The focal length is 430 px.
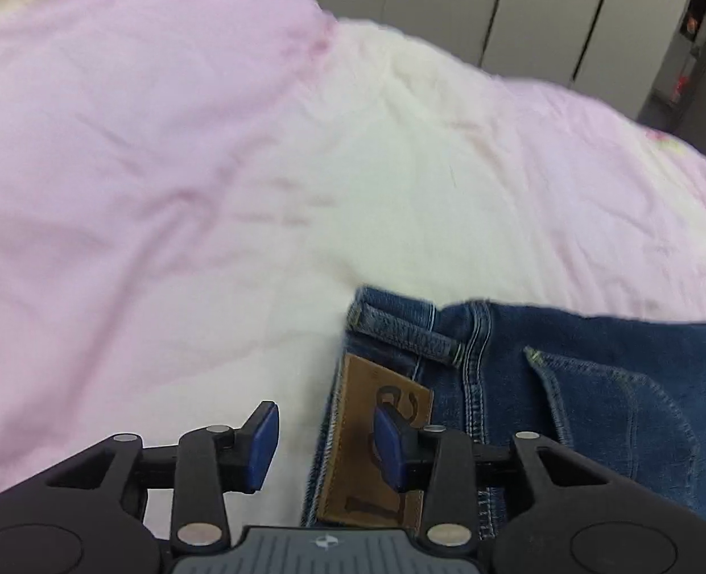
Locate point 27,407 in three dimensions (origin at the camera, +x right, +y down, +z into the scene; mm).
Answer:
(-152, 55, 150)

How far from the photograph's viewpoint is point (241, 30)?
393mm

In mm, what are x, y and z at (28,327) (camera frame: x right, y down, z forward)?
(-161, 18, 166)

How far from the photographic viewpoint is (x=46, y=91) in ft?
0.754

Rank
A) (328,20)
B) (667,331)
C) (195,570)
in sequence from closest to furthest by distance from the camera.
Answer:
(195,570) → (667,331) → (328,20)

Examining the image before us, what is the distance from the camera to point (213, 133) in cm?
28.9

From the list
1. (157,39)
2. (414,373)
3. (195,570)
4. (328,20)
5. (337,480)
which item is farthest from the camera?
(328,20)

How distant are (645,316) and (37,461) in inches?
16.68

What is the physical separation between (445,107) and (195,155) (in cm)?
28.6

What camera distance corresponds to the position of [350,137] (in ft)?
1.164

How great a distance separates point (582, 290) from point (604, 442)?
131mm

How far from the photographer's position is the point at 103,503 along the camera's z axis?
58 millimetres

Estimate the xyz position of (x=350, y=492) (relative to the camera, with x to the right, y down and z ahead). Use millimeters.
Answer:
(0, 81, 154)

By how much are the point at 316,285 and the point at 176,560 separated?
198 millimetres

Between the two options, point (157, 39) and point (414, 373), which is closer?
point (414, 373)

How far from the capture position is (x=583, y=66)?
1.415m

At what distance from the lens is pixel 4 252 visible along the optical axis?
0.564ft

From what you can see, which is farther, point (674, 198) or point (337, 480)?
point (674, 198)

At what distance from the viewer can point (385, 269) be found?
0.863ft

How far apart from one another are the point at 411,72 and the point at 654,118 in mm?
3294

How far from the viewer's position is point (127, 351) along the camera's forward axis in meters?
0.188

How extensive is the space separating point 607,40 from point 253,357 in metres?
1.884

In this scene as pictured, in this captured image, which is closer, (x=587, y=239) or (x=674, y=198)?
(x=587, y=239)
